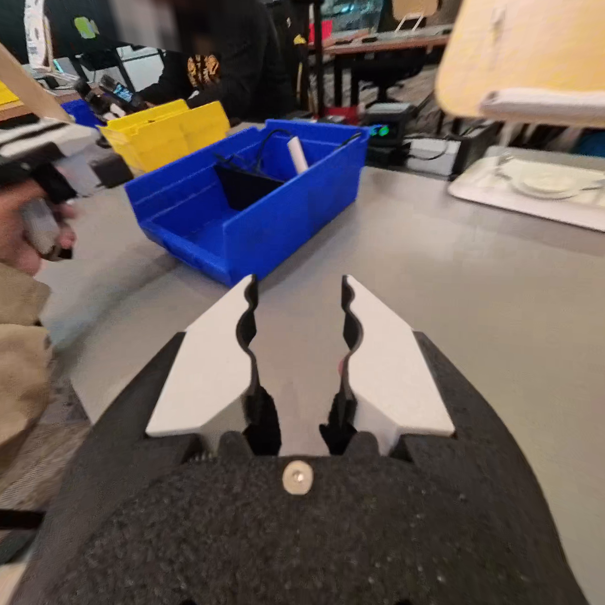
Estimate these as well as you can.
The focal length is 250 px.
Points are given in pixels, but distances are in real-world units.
distance from the point at (301, 143) to the point at (391, 276) is roughly 299 millimetres
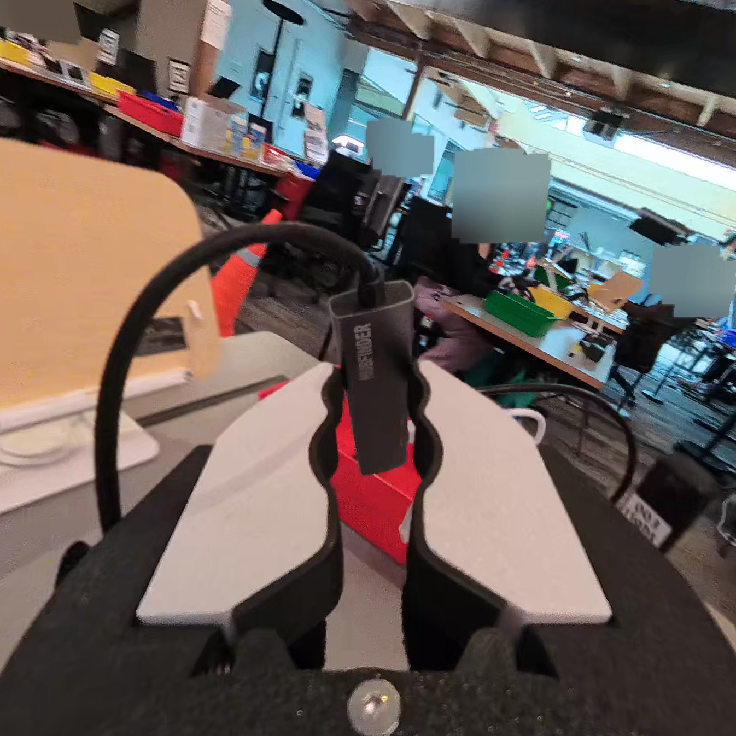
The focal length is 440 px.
distance from the point at (204, 104) to the point at (215, 636) is roughly 2992 millimetres
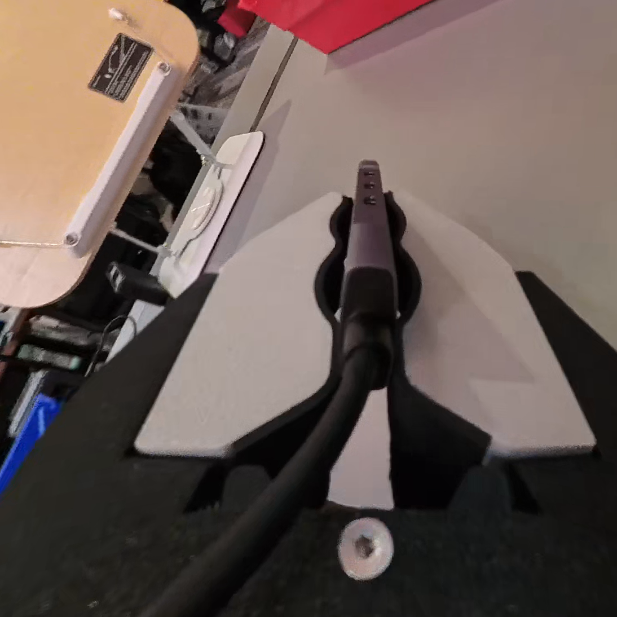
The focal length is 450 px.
distance from the point at (609, 492) to the point at (435, 392) is roughly 25 millimetres
